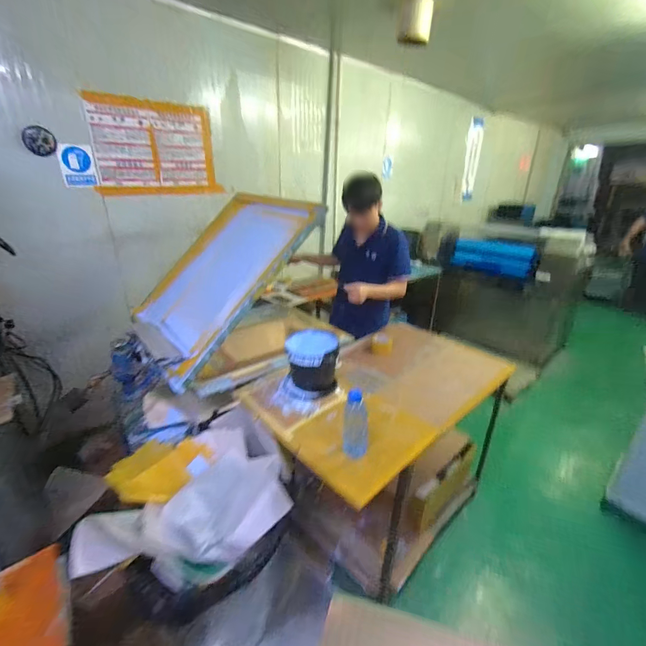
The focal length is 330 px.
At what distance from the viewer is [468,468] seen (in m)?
1.76

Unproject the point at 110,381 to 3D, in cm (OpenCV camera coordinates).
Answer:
(-98.4, 27.1, 153.2)

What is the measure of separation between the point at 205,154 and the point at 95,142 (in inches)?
24.10

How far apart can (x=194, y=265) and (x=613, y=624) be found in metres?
2.44

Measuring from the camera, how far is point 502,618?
131.0 cm

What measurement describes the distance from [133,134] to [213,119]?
1.655 ft

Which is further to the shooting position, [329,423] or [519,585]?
[519,585]

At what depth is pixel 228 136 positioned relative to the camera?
7.471ft

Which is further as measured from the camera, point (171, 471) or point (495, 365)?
point (495, 365)

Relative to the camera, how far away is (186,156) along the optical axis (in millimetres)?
2133

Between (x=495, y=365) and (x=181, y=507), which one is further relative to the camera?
(x=495, y=365)

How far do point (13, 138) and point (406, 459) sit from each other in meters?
2.24

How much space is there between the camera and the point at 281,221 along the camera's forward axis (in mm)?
1900

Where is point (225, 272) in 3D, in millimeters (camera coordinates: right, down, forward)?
(-515, -264, 1744)

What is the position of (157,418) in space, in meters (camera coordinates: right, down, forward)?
(-0.699, 0.404, 1.400)

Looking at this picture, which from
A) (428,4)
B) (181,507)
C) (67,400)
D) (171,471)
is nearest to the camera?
(181,507)

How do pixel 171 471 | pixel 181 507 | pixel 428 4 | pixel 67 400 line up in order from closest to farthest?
pixel 181 507, pixel 171 471, pixel 67 400, pixel 428 4

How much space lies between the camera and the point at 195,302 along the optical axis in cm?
167.2

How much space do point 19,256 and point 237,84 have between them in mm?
1640

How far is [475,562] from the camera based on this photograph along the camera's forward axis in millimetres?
1610

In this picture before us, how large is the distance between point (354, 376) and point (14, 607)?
116.0cm

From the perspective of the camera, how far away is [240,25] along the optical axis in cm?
202.0

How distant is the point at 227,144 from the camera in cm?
229.0
